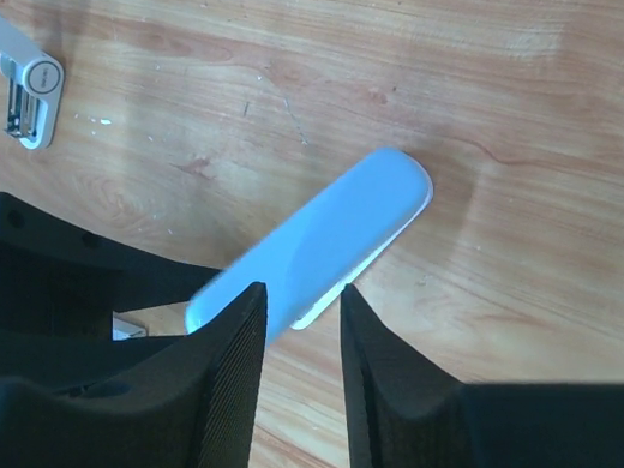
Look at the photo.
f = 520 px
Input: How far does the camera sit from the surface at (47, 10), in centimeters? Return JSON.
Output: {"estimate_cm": 32.2}
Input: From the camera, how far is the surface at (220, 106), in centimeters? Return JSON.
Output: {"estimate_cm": 27.1}
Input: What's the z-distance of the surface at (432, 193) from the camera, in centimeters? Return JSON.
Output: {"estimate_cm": 22.4}
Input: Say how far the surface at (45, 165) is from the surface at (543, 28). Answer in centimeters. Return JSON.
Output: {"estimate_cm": 31.4}
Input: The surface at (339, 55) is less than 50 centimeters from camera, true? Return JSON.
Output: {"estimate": true}
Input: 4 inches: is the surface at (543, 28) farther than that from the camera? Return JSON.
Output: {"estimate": true}
